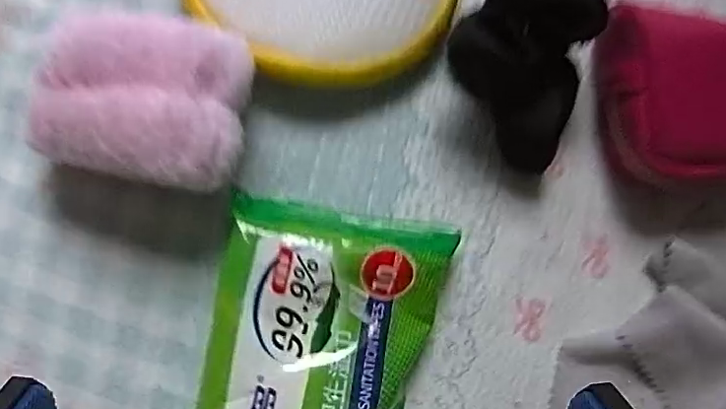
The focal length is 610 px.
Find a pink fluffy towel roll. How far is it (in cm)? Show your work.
Position in the image: (135, 97)
Edges: (125, 176), (158, 15)
Apparent size = √((158 − 125)² + (176 − 15)²) = 164 px
Real size ≈ 4.7 cm
Depth = focal length × real size ÷ apparent size = 610 × 4.7 ÷ 164 = 17.5 cm
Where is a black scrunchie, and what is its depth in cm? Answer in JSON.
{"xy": [507, 47], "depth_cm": 18.0}
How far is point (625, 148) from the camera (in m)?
0.191
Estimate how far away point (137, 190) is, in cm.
19.9
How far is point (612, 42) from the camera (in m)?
0.188
